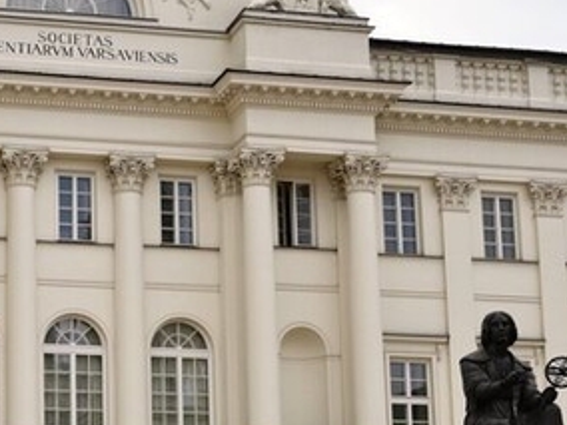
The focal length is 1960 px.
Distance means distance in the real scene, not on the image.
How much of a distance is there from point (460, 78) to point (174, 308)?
838 cm

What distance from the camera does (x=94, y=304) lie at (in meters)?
39.1

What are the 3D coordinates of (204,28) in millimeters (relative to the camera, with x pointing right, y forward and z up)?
(-1639, 40957, 3823)

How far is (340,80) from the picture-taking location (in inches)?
1582

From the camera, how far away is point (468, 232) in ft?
139

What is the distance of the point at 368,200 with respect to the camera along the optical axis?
133ft

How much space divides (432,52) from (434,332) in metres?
6.06

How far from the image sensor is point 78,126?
39.4m

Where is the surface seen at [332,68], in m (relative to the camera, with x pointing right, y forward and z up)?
(0.98, 40.61, 2.94)

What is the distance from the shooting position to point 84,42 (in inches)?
1572

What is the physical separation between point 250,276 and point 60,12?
22.1 ft

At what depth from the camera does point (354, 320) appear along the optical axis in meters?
39.9

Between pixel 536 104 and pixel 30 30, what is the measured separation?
11.3 meters

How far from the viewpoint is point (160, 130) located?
40048 mm

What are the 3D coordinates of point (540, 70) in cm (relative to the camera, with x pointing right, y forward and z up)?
(554, 4381, 308)

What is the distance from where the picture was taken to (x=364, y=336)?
3970cm

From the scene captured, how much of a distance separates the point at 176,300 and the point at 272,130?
3.94 metres

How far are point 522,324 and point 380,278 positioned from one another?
3.33 metres
